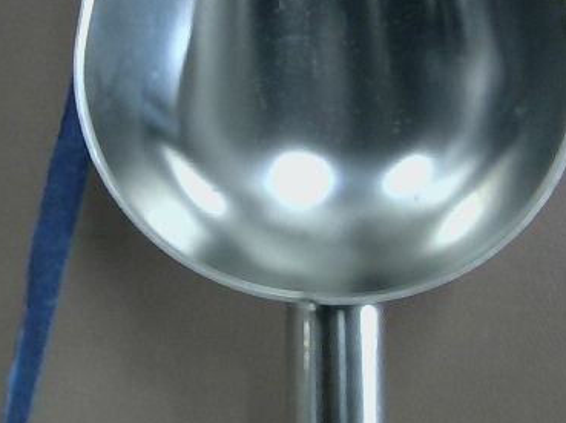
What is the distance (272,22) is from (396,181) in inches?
1.80

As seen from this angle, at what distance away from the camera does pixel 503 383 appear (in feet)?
0.59

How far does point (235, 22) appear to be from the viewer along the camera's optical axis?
0.514 feet

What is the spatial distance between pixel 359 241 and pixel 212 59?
51 millimetres

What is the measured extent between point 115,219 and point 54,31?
51mm

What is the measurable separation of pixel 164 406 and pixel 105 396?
1.5cm

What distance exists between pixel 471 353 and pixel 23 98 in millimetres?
131

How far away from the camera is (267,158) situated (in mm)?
154

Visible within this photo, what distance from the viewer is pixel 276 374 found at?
183mm

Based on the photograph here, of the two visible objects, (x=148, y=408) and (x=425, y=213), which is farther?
(x=148, y=408)

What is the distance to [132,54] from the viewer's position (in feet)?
0.48

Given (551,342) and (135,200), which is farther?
(551,342)

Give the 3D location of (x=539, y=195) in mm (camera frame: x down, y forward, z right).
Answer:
(-4, 154, 56)

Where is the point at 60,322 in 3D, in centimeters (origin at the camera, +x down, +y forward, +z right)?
(2.8, 18.5, -5.6)

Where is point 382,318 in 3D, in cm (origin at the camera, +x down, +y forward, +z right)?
(2.6, 17.9, 2.5)

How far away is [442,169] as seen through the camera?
15.5 centimetres

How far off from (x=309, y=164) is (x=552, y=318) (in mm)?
77

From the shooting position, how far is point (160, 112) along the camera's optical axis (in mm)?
148

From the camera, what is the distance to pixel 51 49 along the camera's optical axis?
0.592ft

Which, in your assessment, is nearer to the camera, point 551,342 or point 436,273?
point 436,273

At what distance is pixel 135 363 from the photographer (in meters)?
0.18
